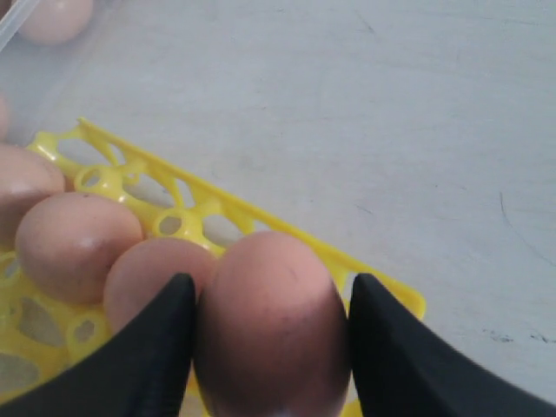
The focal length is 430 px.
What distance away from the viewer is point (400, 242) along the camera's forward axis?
0.670 ft

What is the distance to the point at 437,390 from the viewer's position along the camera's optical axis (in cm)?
6.7

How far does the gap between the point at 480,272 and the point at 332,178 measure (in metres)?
0.08

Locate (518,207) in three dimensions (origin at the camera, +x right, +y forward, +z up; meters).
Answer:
(0.114, 0.203, -0.008)

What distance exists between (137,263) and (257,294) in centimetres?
6.2

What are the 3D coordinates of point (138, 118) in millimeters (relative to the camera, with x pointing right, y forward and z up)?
(-87, 273, 45)

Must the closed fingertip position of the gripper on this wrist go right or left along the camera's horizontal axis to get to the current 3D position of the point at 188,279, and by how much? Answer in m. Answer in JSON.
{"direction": "left", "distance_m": 0.022}

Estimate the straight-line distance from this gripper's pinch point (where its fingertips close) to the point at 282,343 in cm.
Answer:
2.1

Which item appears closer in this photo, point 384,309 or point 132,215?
point 384,309

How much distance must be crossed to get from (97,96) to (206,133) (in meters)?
0.09

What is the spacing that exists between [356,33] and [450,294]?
176 millimetres

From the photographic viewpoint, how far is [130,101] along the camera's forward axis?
281mm

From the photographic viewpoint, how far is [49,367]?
18.1 cm

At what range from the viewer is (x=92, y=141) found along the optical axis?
9.08 inches

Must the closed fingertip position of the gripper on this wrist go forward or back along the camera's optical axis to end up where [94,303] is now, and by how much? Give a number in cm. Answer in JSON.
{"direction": "forward", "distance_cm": 4.7}

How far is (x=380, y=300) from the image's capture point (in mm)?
100

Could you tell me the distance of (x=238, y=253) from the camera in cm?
11.5

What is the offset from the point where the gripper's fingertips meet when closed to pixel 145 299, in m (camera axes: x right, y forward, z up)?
(-0.042, 0.020, -0.004)

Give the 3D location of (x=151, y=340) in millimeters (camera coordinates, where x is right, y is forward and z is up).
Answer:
(-24, 82, -29)

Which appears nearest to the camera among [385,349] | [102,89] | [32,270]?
[385,349]

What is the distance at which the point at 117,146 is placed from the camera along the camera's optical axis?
0.734 ft

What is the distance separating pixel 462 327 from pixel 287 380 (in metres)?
0.11

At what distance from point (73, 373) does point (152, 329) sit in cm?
1.8

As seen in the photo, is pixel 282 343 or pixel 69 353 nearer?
pixel 282 343

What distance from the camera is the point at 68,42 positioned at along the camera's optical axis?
0.968ft

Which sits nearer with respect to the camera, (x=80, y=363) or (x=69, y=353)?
(x=80, y=363)

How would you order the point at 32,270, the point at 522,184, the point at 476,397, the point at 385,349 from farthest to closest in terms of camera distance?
the point at 522,184, the point at 32,270, the point at 385,349, the point at 476,397
